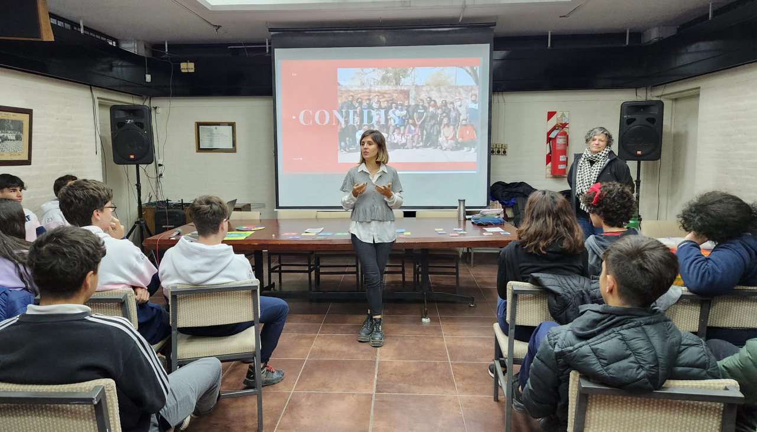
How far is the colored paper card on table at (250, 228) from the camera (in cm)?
407.8
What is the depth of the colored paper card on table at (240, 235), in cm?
368.9
